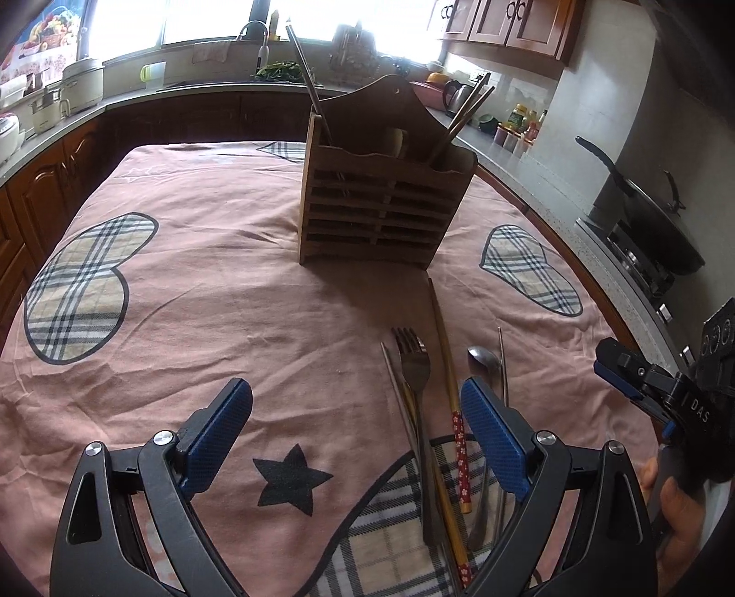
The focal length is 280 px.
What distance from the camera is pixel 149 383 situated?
0.486 ft

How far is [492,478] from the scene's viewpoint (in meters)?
0.157

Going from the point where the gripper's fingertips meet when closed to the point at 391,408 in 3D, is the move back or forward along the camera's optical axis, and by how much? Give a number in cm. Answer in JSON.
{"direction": "forward", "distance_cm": 5.3}

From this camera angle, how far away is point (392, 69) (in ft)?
3.995

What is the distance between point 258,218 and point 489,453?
11.81 inches

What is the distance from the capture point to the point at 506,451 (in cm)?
7.0

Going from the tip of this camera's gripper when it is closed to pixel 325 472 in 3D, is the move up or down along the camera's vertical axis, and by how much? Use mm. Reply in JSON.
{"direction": "down", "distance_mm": 66}

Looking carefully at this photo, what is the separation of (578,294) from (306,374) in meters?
0.429

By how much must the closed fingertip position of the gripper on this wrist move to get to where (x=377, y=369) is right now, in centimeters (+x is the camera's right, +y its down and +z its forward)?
(1.8, 1.6, 7.3)

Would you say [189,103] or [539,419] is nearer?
[539,419]

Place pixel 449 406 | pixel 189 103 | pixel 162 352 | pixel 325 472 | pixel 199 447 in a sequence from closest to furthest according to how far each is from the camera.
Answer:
pixel 199 447 → pixel 325 472 → pixel 162 352 → pixel 449 406 → pixel 189 103

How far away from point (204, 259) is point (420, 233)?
8.19 inches

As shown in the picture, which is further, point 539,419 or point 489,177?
point 489,177

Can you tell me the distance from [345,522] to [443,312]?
0.200m

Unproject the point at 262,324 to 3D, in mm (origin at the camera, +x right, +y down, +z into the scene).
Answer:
(-69, 17, 207)

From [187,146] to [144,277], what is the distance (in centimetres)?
37.6

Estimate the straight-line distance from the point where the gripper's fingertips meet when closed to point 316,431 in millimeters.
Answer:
60

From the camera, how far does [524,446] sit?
0.211 feet

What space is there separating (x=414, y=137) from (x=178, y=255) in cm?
25.5

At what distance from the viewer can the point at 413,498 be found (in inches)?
5.68

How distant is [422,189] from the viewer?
0.228m

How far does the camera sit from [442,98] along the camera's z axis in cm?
119.4

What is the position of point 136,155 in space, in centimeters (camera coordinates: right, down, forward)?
(-40.9, -27.5, 36.2)

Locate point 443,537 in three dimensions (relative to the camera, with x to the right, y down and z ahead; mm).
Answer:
(56, 149, 126)

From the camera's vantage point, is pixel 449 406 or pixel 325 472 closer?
pixel 325 472

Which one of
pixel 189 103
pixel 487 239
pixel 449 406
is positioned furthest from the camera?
pixel 189 103

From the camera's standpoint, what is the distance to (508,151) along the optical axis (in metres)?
0.879
